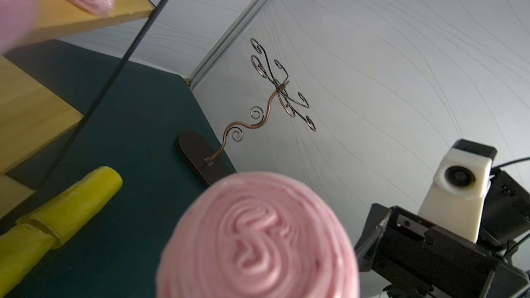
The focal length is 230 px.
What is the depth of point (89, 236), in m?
0.385
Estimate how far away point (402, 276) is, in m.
0.242
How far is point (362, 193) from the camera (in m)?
0.686
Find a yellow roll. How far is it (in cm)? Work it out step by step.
Location: (71, 209)
Edges: (64, 191), (84, 224)
Apparent size = sqrt((84 - 64)^2 + (224 - 191)^2) = 39 px
Real size: about 5.6 cm
Depth = focal length * real size / apparent size = 230 * 5.6 / 39 = 33.0 cm
